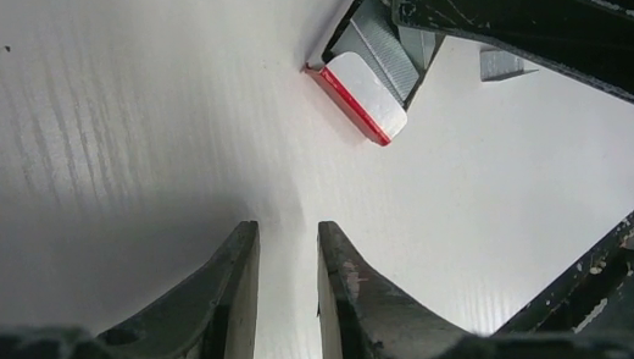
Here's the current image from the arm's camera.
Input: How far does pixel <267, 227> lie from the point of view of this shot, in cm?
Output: 15.7 cm.
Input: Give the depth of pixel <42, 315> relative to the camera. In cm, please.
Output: 11.6 cm.
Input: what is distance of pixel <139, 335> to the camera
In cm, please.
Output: 7.3 cm.
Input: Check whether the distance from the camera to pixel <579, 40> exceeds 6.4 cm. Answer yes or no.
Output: Yes.
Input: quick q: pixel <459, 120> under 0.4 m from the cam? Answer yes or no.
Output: Yes.
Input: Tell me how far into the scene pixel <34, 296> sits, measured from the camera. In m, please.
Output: 0.114 m.
